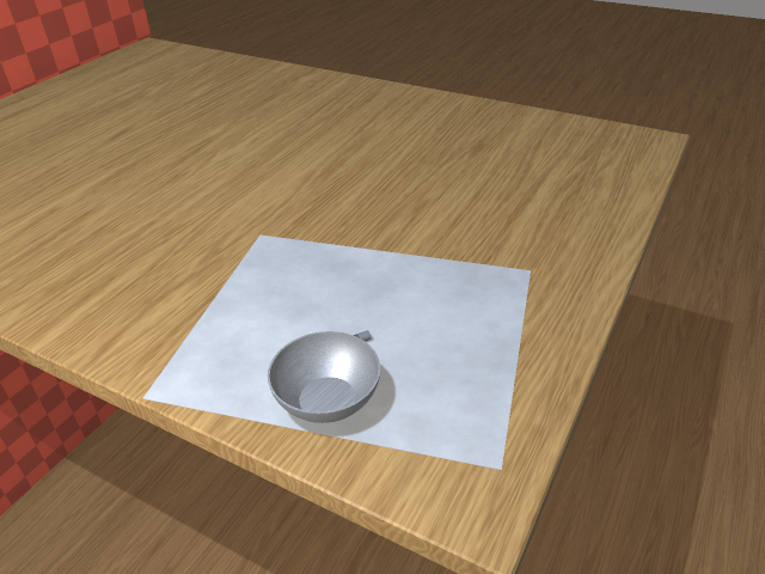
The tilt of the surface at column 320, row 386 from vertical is 90°.
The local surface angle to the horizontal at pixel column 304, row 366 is 51°.
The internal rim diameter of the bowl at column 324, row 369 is 101 mm.
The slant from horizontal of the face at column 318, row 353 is 58°.
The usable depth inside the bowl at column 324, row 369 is 39 mm.
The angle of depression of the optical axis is 39°.
